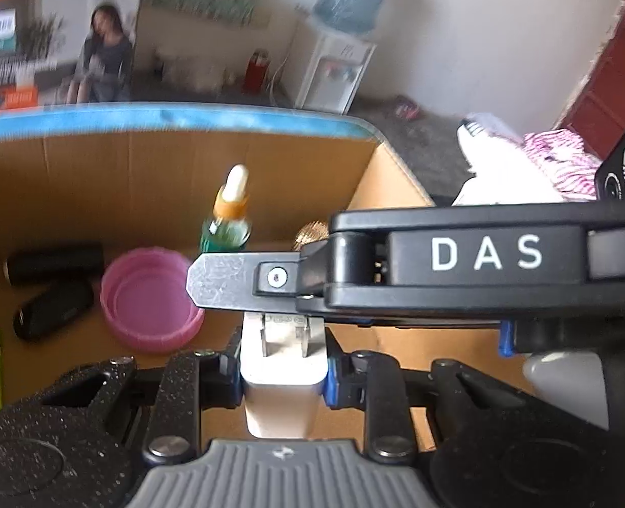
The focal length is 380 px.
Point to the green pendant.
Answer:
Not in this picture.
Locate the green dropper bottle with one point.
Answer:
(228, 226)
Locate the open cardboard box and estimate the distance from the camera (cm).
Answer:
(126, 185), 23.1 centimetres
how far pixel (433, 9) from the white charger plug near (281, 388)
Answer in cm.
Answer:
201.5 centimetres.
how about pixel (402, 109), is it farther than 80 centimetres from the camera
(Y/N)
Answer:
Y.
